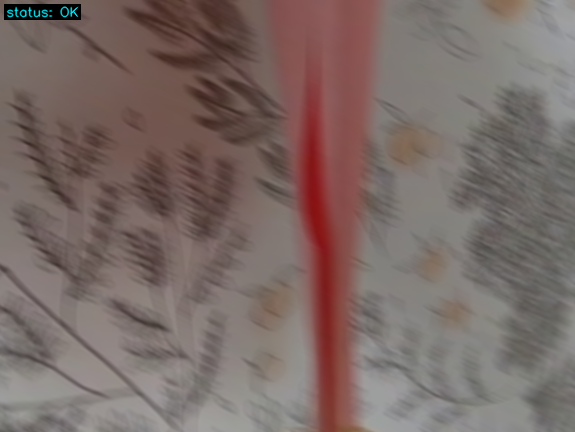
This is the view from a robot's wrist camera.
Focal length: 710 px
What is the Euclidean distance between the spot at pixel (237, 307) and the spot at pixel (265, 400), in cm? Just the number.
3.4
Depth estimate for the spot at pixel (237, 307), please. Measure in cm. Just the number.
18.6
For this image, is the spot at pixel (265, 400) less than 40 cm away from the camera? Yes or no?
Yes.
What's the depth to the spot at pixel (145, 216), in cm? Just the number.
16.1
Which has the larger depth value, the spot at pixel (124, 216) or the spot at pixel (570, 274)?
spot at pixel (570, 274)
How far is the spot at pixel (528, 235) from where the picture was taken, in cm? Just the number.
27.9
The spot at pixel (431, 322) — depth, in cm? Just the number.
24.9
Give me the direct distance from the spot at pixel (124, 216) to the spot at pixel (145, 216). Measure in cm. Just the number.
0.6
